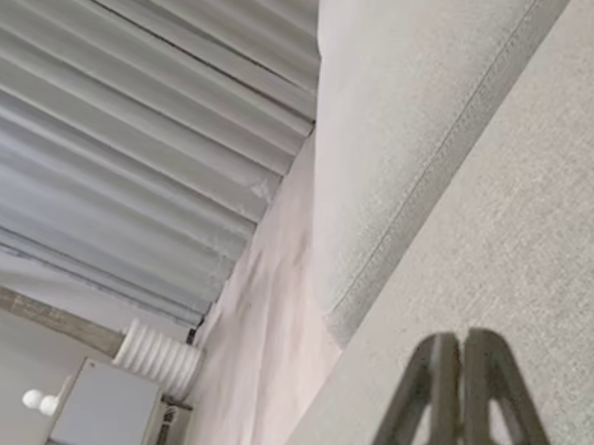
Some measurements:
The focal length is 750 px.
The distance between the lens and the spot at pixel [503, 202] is 31.5 centimeters.
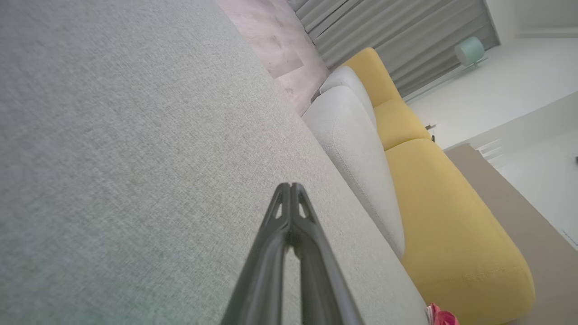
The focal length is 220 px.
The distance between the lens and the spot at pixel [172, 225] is 12.9 centimeters.
